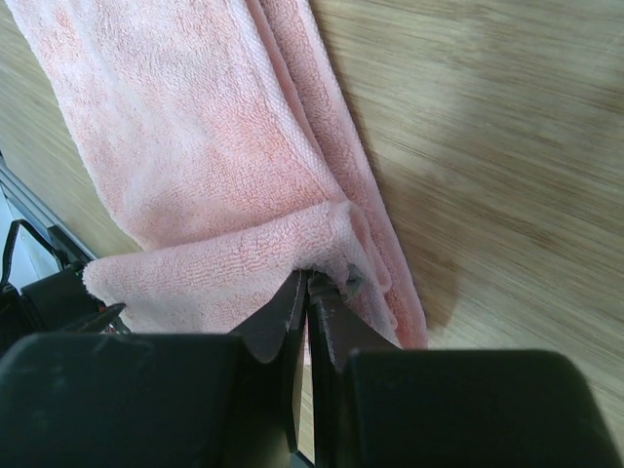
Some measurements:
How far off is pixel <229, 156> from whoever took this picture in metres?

Around 0.169 m.

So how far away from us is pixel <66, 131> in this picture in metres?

Around 0.325 m.

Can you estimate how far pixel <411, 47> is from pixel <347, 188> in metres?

Around 0.052 m.

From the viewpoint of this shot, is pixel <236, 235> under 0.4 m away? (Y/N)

Y.

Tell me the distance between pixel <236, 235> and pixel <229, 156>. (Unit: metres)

Around 0.036 m.

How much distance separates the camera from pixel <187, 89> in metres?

Around 0.170 m.

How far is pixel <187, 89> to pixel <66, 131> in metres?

Around 0.221 m.

